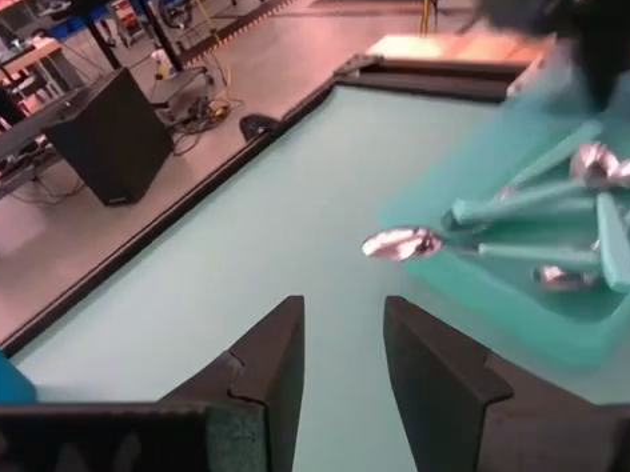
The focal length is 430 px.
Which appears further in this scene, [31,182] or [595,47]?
[31,182]

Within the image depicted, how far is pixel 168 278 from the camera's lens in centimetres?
49.2

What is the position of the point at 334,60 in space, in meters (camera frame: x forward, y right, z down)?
(2.986, 0.132, -1.210)

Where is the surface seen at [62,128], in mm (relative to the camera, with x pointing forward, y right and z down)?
(2159, -1287, -546)

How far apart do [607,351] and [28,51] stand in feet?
9.443

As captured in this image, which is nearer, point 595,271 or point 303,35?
point 595,271

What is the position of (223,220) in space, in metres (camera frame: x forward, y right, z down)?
(0.536, -0.114, -0.019)

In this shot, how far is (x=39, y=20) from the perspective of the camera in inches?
103.55

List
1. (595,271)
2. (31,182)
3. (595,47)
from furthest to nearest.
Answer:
(31,182) > (595,271) > (595,47)

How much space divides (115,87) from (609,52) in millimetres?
2618

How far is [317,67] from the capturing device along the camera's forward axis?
2.990 m

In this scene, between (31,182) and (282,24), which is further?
(282,24)

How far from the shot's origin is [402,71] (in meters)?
0.645

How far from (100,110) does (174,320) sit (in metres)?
2.232

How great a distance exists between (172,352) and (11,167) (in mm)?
3203

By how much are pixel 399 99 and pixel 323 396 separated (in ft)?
1.417

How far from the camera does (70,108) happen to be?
227.2cm

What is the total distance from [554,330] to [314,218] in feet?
0.884

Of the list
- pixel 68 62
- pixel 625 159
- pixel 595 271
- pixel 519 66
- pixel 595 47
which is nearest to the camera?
pixel 595 47

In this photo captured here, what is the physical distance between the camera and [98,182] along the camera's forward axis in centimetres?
239.1

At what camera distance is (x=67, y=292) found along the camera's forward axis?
0.516 meters

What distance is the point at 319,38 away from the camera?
11.118 ft

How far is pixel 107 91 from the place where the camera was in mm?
2347
